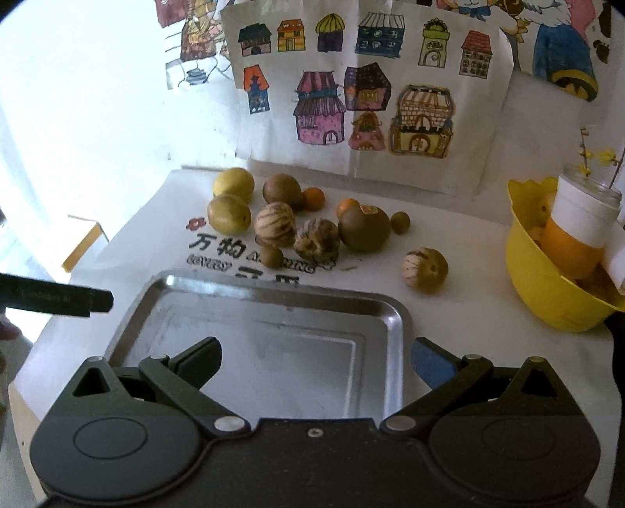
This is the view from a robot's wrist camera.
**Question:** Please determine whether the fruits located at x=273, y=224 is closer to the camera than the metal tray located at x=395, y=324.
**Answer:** no

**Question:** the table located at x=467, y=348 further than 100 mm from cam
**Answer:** yes

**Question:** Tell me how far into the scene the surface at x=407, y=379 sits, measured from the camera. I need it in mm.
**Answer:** approximately 230 mm

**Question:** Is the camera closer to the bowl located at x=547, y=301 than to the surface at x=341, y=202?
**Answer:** yes

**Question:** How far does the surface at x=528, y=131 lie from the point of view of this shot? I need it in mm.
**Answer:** approximately 273 mm

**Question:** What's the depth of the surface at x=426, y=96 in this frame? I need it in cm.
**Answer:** approximately 29.7 cm

